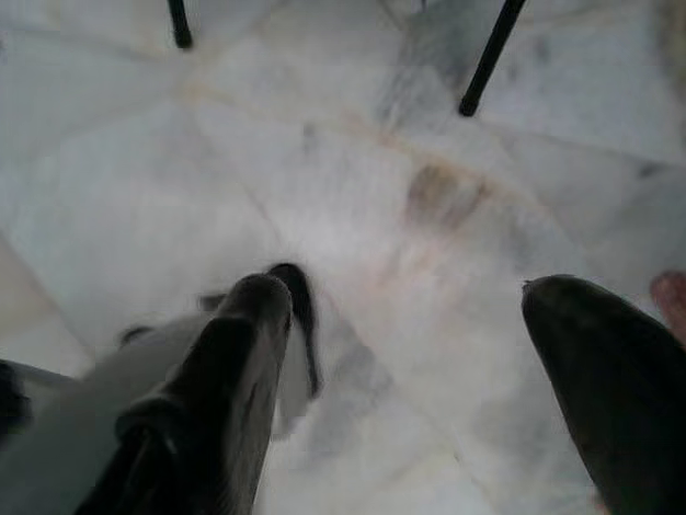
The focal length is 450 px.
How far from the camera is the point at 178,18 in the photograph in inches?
22.94

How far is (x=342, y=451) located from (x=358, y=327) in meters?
0.172

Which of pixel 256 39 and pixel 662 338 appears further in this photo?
pixel 256 39

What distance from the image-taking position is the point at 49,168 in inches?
23.36

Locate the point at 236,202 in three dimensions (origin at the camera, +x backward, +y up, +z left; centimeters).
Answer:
(-59.0, 7.3, 14.1)

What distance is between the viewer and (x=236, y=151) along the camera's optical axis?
0.592 meters

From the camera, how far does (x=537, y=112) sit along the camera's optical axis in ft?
1.908

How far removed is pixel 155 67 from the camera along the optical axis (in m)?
0.591

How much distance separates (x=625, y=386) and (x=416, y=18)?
0.620 meters

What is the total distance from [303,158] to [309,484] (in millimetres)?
440

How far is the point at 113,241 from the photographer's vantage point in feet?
1.948

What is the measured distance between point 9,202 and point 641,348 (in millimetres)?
732

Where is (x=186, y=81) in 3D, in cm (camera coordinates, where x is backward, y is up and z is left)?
(-59.1, 23.4, 20.8)

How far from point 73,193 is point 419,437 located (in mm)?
567

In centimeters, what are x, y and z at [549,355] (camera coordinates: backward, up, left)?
(-9.1, -2.0, -4.2)

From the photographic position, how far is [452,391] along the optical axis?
602mm

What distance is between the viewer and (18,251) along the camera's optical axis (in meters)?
0.602

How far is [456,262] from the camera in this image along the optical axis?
0.594m

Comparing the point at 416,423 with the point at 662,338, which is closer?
the point at 662,338

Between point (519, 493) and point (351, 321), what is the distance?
12.67 inches
